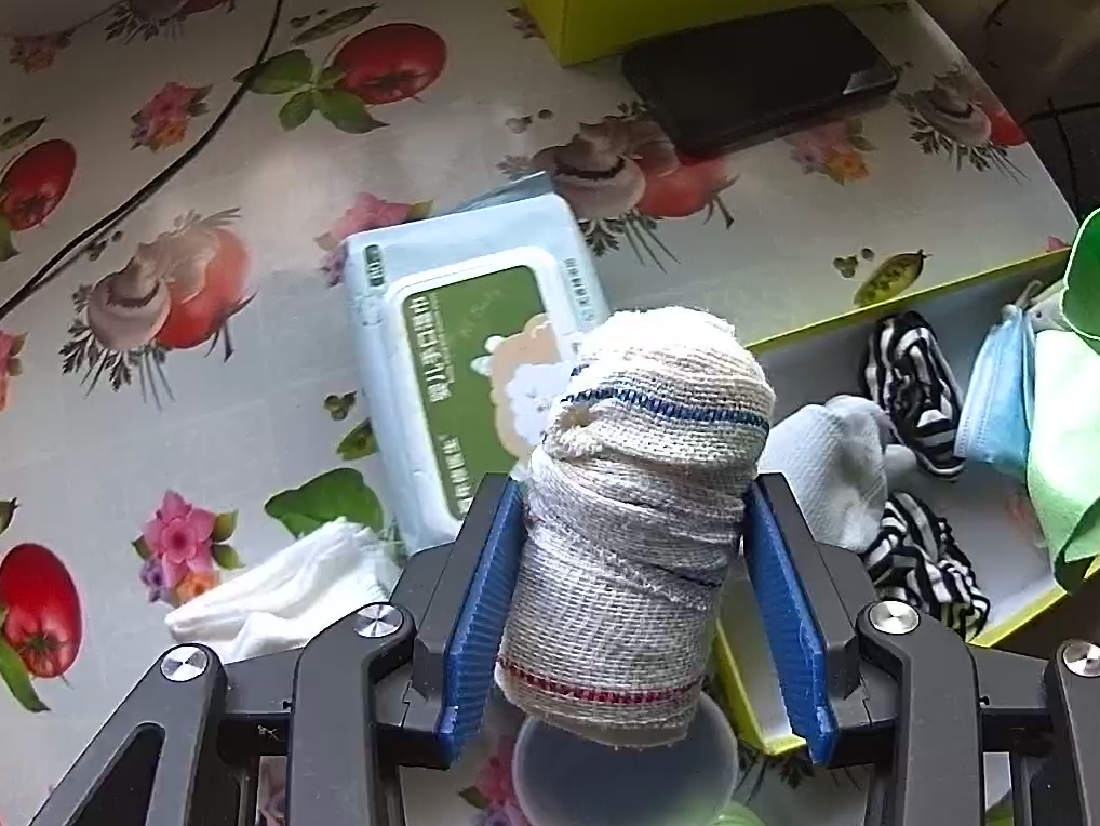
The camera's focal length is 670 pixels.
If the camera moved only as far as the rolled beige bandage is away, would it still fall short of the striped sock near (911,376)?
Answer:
yes
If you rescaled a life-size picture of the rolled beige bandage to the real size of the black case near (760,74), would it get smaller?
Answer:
no
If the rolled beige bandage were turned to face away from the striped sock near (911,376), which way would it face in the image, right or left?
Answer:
left
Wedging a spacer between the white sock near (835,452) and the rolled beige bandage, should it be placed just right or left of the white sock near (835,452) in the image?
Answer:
left
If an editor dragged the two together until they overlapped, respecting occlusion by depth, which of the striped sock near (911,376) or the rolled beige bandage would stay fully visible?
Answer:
the rolled beige bandage
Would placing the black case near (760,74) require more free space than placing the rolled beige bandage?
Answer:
yes
